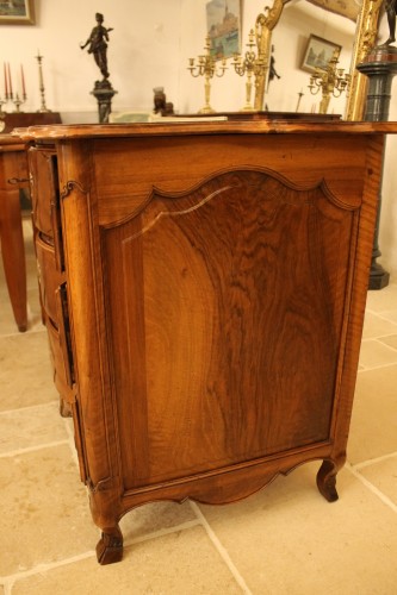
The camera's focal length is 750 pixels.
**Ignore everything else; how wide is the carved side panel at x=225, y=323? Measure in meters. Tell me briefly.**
Somewhere near 0.49 m.

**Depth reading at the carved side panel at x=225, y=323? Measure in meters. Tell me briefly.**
1.51 m or so.

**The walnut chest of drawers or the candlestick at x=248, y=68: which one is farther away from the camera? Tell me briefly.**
My answer is the candlestick.

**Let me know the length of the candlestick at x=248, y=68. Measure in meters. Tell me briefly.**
0.46 m.

